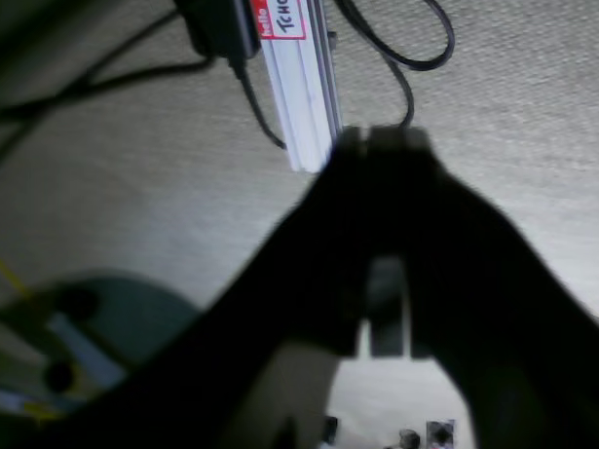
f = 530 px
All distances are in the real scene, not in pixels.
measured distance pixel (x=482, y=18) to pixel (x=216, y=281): 73.7 cm.
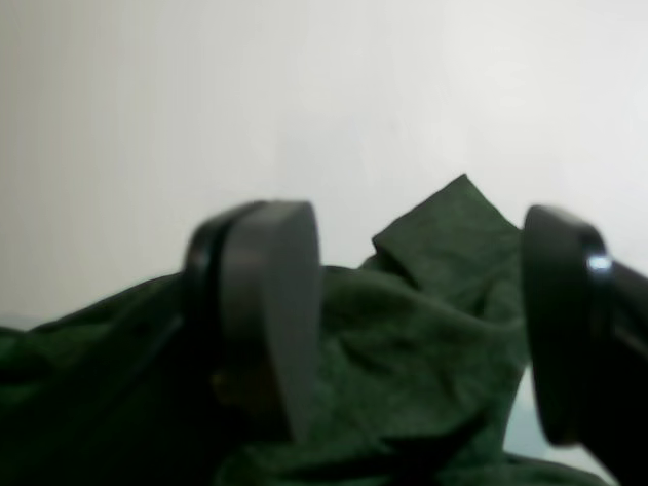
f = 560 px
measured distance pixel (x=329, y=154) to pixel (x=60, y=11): 20.1 cm.
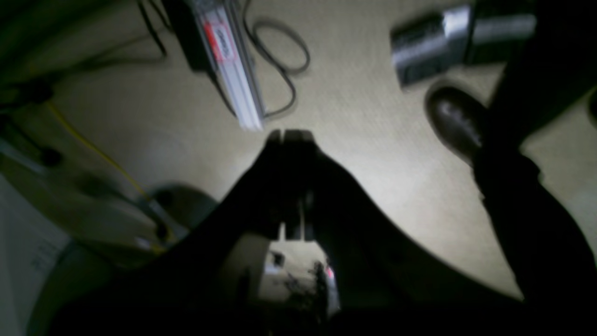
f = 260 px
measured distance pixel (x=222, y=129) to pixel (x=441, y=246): 85.7 cm.
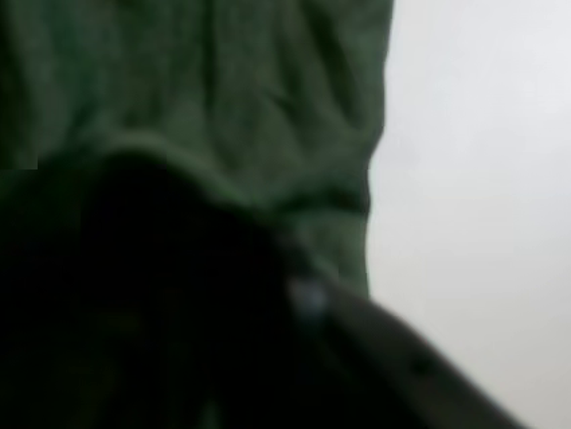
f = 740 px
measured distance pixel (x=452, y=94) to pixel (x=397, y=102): 1.4 cm.
